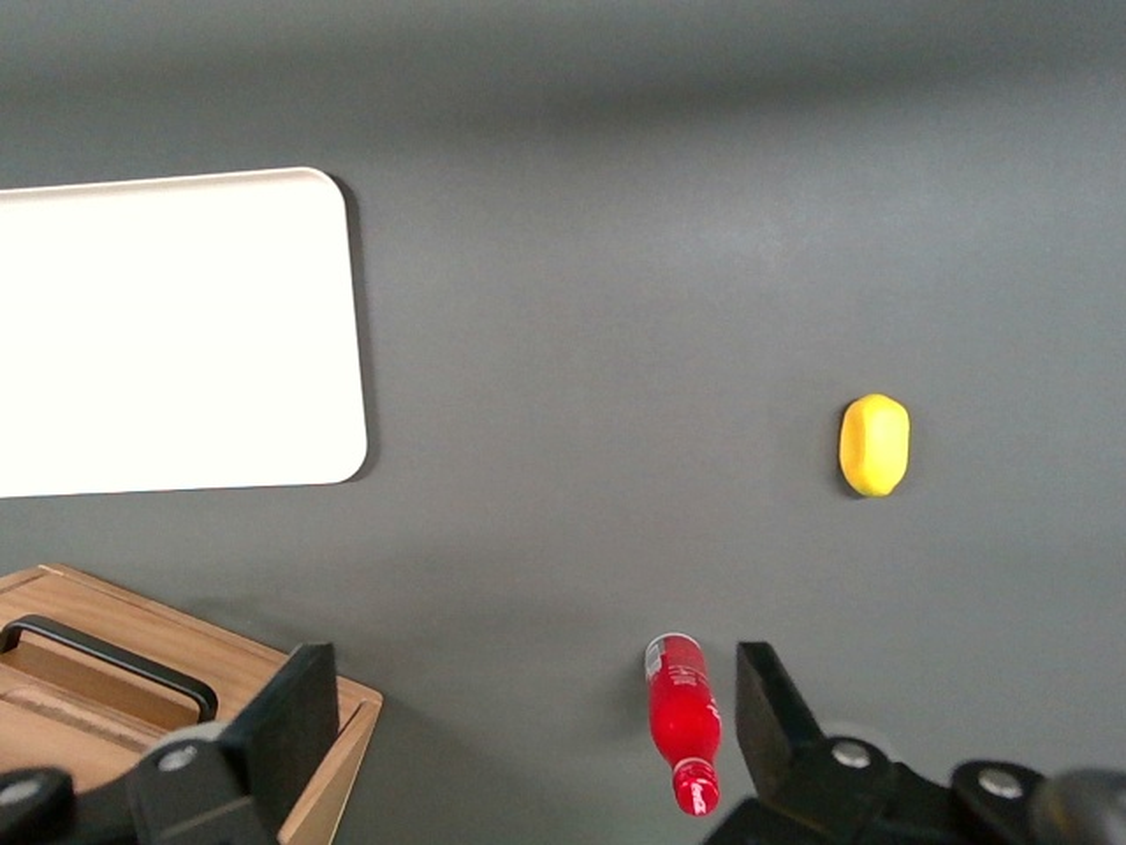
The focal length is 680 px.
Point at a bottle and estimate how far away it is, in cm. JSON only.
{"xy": [687, 729], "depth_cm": 45.6}
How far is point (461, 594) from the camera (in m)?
0.601
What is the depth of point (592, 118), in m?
0.553
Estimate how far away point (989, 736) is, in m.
0.595
